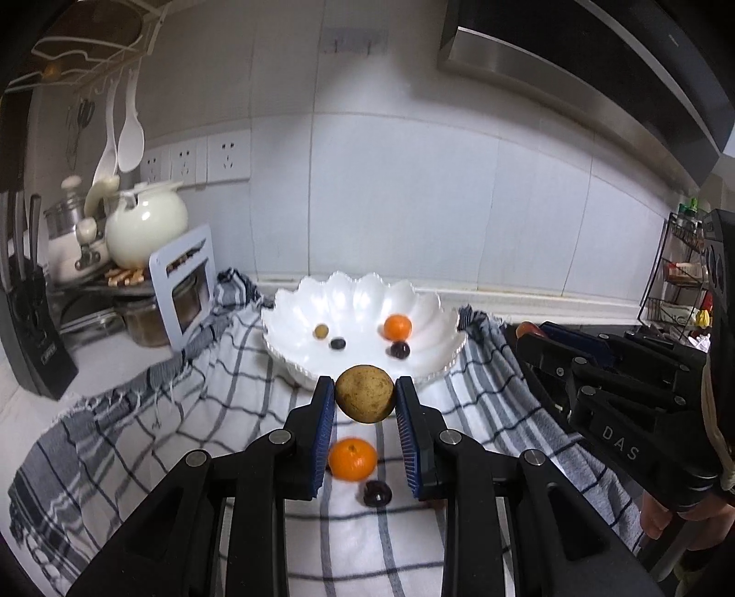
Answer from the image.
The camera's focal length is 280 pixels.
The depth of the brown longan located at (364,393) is 114 mm.
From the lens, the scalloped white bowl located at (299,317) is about 448 mm away.
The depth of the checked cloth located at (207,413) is 295 mm.
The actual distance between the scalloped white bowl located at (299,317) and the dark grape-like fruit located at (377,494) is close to 301 mm.
